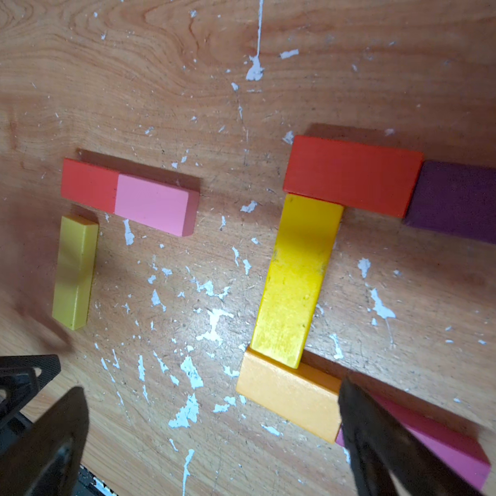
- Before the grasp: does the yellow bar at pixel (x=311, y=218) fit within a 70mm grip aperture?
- yes
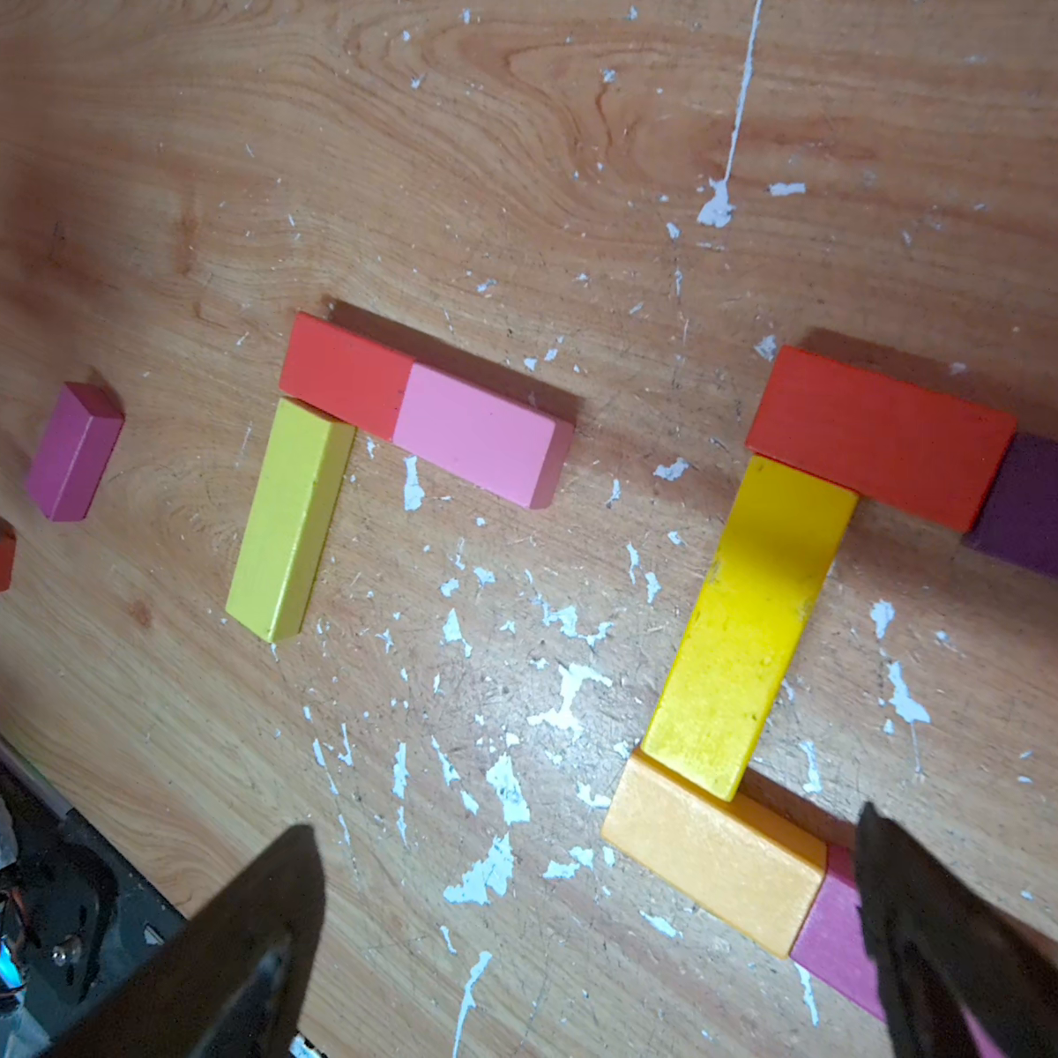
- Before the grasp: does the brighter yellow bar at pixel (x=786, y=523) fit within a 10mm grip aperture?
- no
